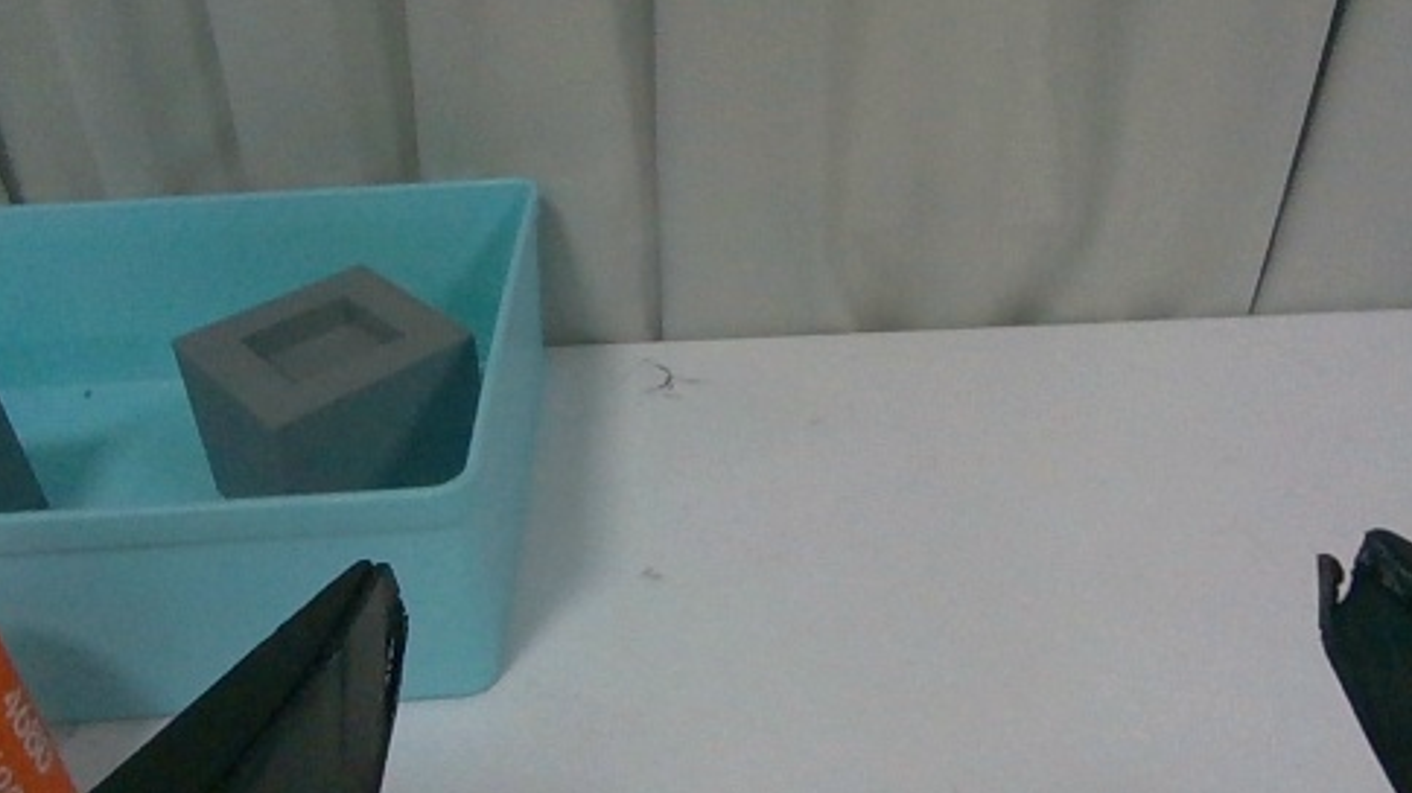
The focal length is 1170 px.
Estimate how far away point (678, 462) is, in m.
0.535
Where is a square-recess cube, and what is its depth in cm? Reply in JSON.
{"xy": [336, 386], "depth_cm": 44.5}
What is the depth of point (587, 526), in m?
0.500
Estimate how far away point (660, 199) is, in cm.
57.7
